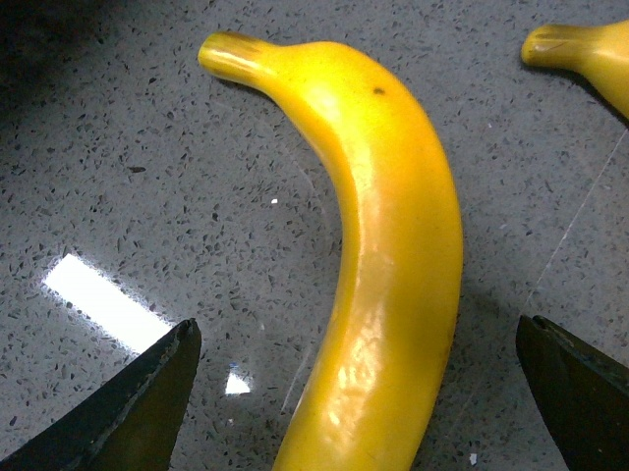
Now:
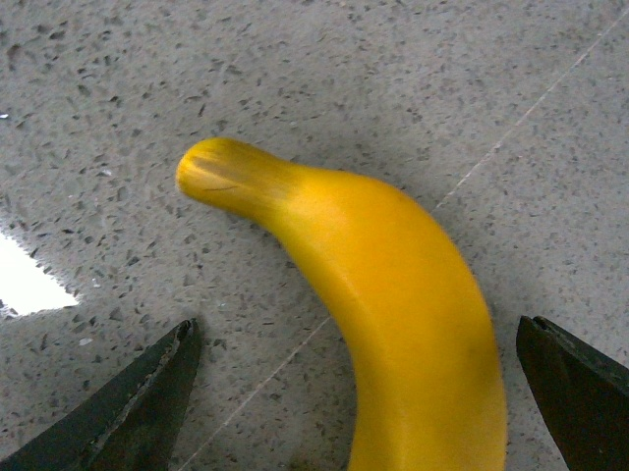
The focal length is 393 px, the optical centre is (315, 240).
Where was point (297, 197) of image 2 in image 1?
[607, 35]
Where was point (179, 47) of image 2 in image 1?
out of view
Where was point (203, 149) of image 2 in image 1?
[541, 30]
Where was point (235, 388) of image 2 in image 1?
[582, 178]
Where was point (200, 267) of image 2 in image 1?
[539, 110]
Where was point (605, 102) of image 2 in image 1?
out of view
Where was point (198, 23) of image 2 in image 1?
out of view
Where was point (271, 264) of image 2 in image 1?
[578, 102]
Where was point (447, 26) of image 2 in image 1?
out of view
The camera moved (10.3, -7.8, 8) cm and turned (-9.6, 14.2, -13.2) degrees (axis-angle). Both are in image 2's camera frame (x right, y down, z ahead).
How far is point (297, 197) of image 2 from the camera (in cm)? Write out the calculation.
In image 1: (607, 35)
Lens distortion: small
Corrected for the turn = (607, 35) rotated by (9.6, -14.2, 13.2) degrees = (536, 43)
Shift in x = 536 - 297 = 239 px
Pixels from centre = 536 - 315 = 221 px
Depth = (focal length * move right - pixels from centre * move ahead) / shift = (393 * 10.3 - 221 * 8) / 239 = (4047.9 - 1768) / 239 = 2279.9 / 239 = 9.5 cm
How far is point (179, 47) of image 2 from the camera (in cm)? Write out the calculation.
In image 1: out of view, so can't triangulate
Depth: about 10.4 cm
